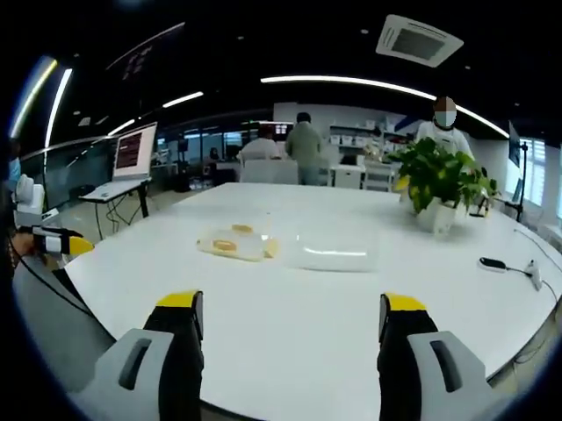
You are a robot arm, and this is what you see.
The z-distance from the camera to pixel <156, 186> is 174.6 inches.
Pixel <324, 238> has a depth from the camera of 19.7 inches.
Measured from the camera, pixel <397, 259> is 15.2 inches away.
Judging by eye, pixel <163, 264> is 13.4 inches from the camera.
